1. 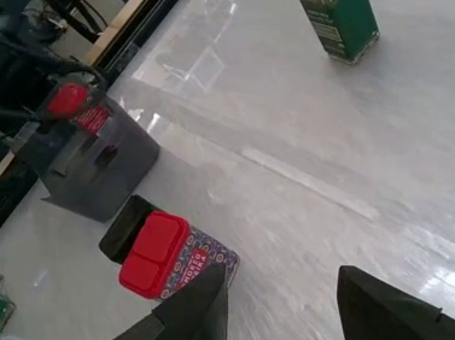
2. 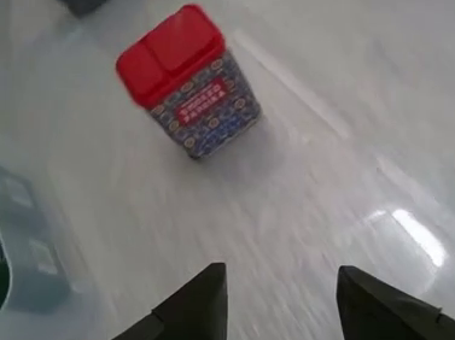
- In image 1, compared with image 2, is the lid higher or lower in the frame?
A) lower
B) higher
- A
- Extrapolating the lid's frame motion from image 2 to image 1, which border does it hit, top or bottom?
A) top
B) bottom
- B
